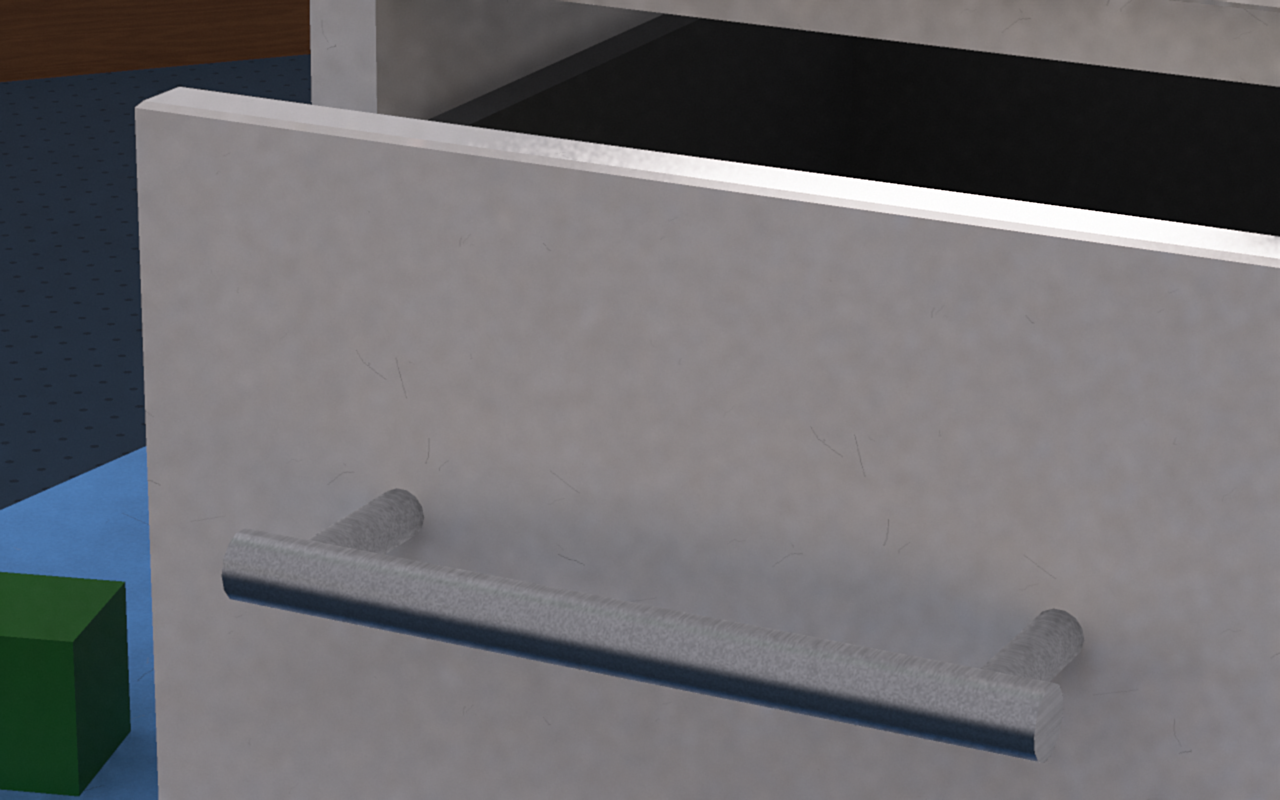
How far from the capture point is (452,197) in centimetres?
57.0

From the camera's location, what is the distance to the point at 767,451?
558mm

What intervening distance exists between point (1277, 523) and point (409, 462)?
0.449 ft

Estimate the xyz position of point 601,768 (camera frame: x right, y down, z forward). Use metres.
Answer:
(-0.006, 0.056, 0.587)

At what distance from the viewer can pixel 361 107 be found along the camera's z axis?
674mm

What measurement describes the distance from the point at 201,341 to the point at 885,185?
116 mm

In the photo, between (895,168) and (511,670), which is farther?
(895,168)

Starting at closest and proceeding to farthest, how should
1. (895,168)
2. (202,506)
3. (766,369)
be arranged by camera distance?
(766,369)
(202,506)
(895,168)

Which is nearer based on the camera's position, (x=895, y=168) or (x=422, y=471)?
(x=422, y=471)

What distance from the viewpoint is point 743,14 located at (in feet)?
2.086

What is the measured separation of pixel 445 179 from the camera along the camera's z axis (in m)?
0.570

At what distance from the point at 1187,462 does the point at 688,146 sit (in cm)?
23.9

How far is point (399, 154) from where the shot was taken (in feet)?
1.877

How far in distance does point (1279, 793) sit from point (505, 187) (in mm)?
142

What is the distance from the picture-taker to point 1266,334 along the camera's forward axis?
51.8 centimetres

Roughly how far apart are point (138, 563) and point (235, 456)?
0.180m

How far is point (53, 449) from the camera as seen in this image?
292.1 cm

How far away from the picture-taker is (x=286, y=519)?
601 millimetres

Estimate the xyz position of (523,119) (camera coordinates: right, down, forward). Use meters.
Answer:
(-0.021, -0.050, 0.687)

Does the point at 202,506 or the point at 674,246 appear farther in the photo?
the point at 202,506

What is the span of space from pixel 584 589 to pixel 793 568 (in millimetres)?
36

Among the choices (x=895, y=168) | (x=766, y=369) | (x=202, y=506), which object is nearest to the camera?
(x=766, y=369)

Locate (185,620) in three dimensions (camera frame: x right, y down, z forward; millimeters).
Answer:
(-73, 35, 615)
